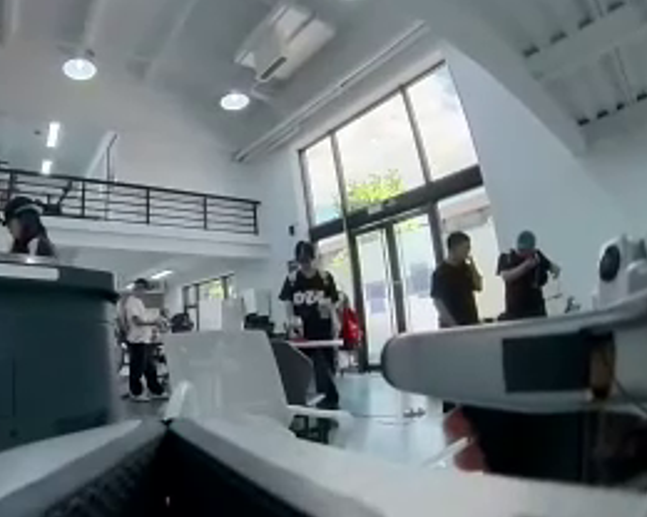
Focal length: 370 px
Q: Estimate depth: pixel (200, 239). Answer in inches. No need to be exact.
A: 260 inches, roughly.
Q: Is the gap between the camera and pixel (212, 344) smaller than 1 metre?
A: no
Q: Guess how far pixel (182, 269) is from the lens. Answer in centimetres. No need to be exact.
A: Maybe 690 centimetres.
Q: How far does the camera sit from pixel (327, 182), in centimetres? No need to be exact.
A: It's about 703 centimetres away.
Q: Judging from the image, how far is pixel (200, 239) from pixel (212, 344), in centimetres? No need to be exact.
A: I'd say 555 centimetres.
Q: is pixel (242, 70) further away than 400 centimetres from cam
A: yes
